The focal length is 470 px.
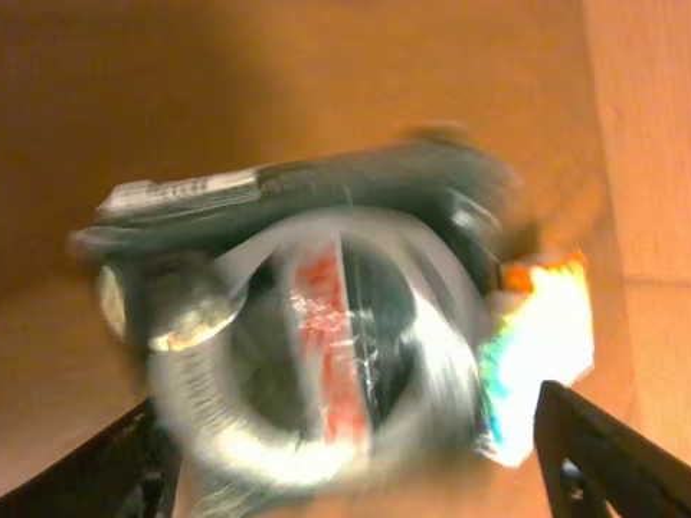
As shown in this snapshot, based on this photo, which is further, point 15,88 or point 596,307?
point 596,307

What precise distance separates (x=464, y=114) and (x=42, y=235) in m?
0.214

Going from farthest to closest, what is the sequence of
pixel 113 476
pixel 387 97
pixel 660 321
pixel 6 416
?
pixel 660 321, pixel 387 97, pixel 6 416, pixel 113 476

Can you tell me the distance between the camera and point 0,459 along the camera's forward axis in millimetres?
114

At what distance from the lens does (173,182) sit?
144mm

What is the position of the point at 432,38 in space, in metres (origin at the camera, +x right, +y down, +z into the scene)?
(0.046, -0.116, 0.242)

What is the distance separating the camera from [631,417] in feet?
1.446

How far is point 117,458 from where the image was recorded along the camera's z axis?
69mm

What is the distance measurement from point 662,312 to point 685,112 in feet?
0.588

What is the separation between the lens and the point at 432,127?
0.239 meters

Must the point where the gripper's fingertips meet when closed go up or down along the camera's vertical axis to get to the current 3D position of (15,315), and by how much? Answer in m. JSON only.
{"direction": "up", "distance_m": 0.020}

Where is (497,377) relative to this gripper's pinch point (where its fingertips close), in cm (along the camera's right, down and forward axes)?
(7.2, 2.2, 12.5)

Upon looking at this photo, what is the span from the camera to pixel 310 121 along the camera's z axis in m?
0.185

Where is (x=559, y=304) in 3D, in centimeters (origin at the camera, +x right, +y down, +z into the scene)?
(12.1, 2.6, 26.2)

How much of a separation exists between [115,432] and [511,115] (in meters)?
0.290

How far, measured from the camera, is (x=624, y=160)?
40.8 cm

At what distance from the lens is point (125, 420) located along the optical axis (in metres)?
0.078

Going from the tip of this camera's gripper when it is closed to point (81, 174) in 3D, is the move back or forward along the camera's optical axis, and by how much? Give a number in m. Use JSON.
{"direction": "forward", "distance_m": 0.033}

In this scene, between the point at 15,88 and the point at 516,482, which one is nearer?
the point at 15,88

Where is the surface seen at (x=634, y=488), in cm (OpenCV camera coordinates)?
(4.1, 3.2, 6.5)

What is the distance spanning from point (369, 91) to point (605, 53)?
0.301 m

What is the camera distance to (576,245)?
359 millimetres

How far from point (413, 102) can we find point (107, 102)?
0.144m

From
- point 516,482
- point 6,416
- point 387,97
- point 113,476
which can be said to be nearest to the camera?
point 113,476

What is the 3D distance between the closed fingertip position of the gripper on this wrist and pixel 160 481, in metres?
0.036

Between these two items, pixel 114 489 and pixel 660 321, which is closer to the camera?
pixel 114 489

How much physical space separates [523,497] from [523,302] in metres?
0.139
